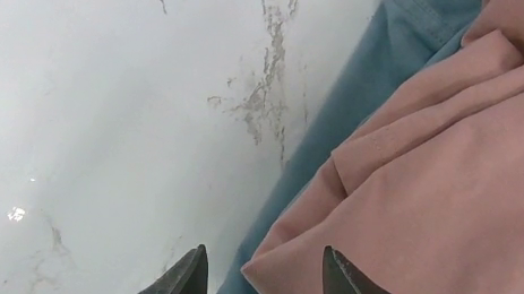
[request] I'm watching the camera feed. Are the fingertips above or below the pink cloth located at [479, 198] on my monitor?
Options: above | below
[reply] below
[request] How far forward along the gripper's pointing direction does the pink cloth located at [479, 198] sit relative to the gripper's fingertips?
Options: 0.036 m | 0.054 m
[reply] 0.036 m
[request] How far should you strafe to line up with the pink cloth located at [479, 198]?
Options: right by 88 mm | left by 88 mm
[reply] right by 88 mm
